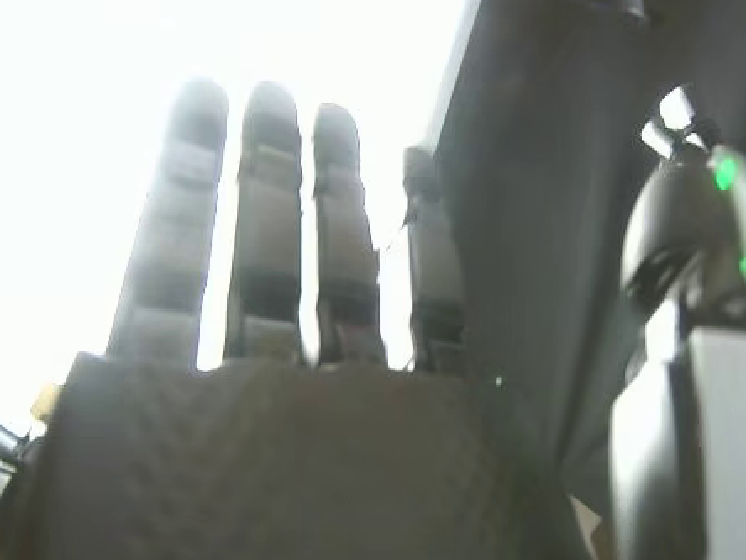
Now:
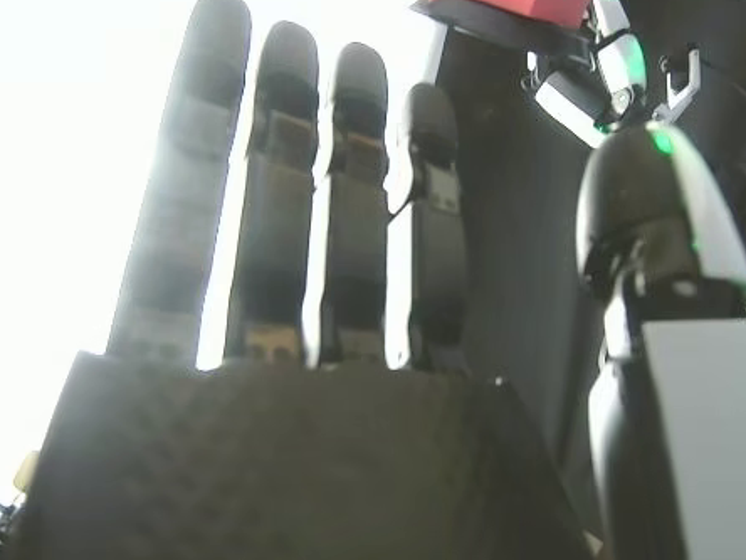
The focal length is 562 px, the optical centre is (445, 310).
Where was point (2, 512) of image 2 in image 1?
[16, 442]
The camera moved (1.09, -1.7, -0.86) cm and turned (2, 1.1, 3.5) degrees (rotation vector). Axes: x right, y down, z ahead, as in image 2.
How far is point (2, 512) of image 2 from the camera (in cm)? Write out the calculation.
Match in image 1: (16, 442)
Lens distortion: too large to triangulate
Estimated depth ≈ 37.8 cm
